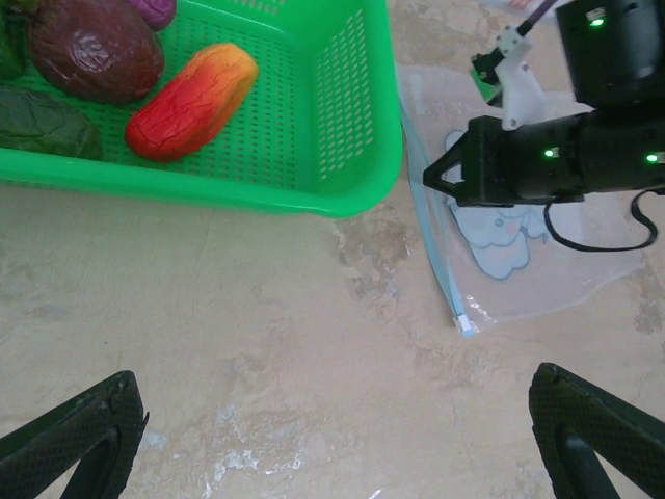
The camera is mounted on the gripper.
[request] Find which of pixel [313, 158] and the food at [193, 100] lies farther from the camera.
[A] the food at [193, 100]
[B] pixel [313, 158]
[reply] B
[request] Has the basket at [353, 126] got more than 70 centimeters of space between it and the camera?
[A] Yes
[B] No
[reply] B
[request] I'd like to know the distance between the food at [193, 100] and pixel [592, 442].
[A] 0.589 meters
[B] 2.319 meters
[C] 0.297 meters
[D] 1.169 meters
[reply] C
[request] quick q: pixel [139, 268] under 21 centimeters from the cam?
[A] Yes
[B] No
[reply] B
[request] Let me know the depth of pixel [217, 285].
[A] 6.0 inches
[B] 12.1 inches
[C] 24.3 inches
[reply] B
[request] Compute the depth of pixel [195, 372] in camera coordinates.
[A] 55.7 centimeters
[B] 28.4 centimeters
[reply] B
